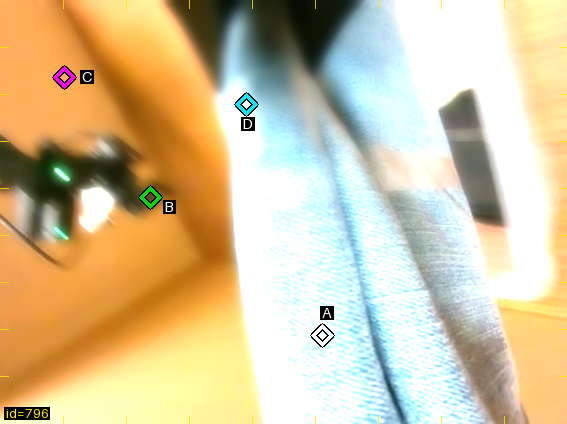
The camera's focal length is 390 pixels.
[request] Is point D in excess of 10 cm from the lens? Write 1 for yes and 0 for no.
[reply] 0
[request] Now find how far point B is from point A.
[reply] 57.2 cm.
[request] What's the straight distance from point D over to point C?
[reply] 101.2 cm.
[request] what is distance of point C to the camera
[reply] 88.1 cm.
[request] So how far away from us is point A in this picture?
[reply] 6.3 cm.
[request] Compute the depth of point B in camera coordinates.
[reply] 59.1 cm.
